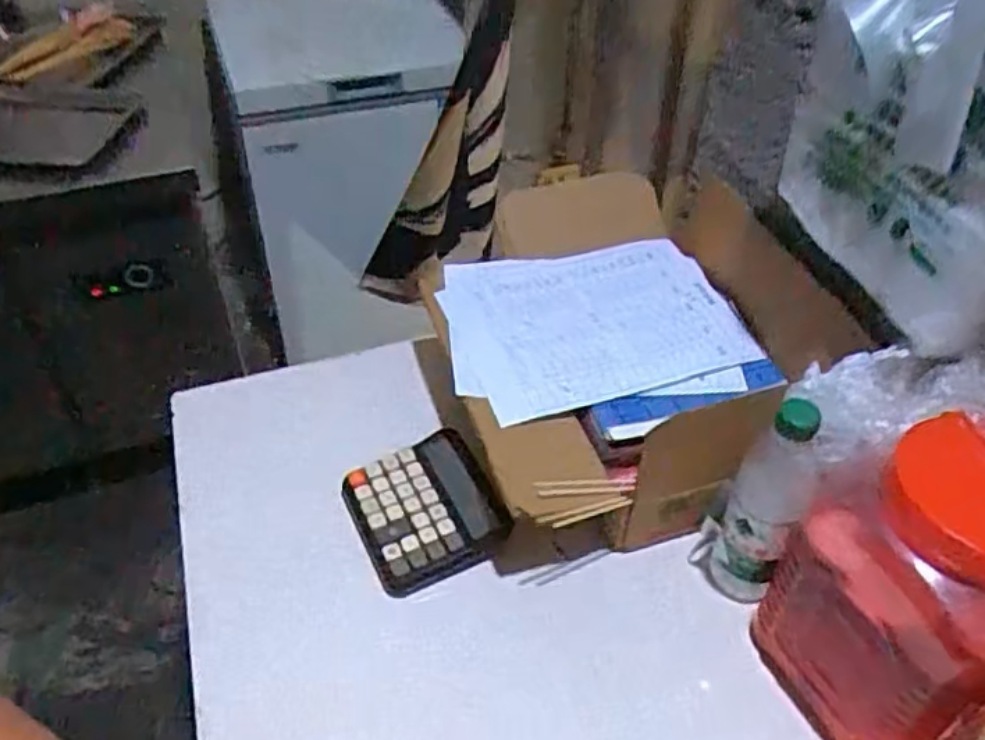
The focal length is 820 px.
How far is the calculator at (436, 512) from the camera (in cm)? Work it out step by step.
Edges: (362, 544), (491, 484)
True size ≈ 13.8 cm
Apparent size = √((491 - 362)² + (544 - 484)²) = 142 px
Distance = focal length × true size / apparent size = 820 × 13.8 / 142 = 79.7 cm
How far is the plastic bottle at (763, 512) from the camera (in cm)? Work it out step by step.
Edges: (813, 402), (718, 592)
True size ≈ 17.8 cm
Apparent size = √((813 - 718)² + (592 - 402)²) = 212 px
Distance = focal length × true size / apparent size = 820 × 17.8 / 212 = 68.8 cm
